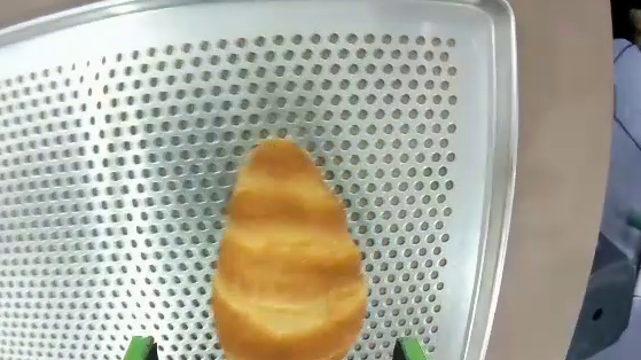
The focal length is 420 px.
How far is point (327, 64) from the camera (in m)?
0.174
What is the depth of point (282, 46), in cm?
17.1
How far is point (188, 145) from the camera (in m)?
0.186
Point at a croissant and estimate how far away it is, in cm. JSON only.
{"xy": [286, 303], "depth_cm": 15.9}
